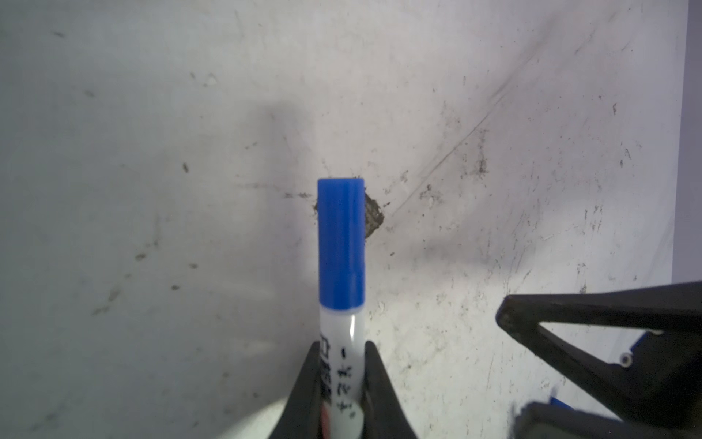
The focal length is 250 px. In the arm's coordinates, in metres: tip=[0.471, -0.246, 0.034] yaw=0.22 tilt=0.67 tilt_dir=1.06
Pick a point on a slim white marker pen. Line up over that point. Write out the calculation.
Slim white marker pen: pixel (344, 308)
Where the gripper would land: (333, 349)
Error right in the picture ≈ -0.011 m (measured in the arm's xy plane; from this camera angle, the point appears right of the landing spot)
Error up in the picture ≈ 0.027 m
Picture right, in the arm's axes = (cos(yaw), sin(yaw)) = (cos(0.22), sin(0.22)) = (0.976, 0.218)
Picture up, in the arm's axes = (-sin(yaw), cos(yaw)) = (-0.218, 0.976)
Move = error right · picture right + error up · picture up = -0.011 · (0.976, 0.218) + 0.027 · (-0.218, 0.976) = (-0.017, 0.024) m
Goal = tip + move = (0.471, -0.246) + (-0.017, 0.024) = (0.454, -0.222) m
Distance to move = √((-0.017)² + 0.024²) = 0.029 m
Lined up before the move (within 0.02 m)? 0.029 ≥ 0.02, so no
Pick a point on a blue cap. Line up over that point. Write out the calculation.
Blue cap: pixel (347, 284)
Where the gripper would land: (333, 349)
Error right in the picture ≈ -0.011 m (measured in the arm's xy plane; from this camera angle, the point appears right of the landing spot)
Error up in the picture ≈ 0.033 m
Picture right, in the arm's axes = (cos(yaw), sin(yaw)) = (cos(0.22), sin(0.22)) = (0.976, 0.218)
Picture up, in the arm's axes = (-sin(yaw), cos(yaw)) = (-0.218, 0.976)
Move = error right · picture right + error up · picture up = -0.011 · (0.976, 0.218) + 0.033 · (-0.218, 0.976) = (-0.018, 0.030) m
Goal = tip + move = (0.471, -0.246) + (-0.018, 0.030) = (0.453, -0.216) m
Distance to move = √((-0.018)² + 0.030²) = 0.035 m
Lined up before the move (within 0.02 m)? 0.035 ≥ 0.02, so no
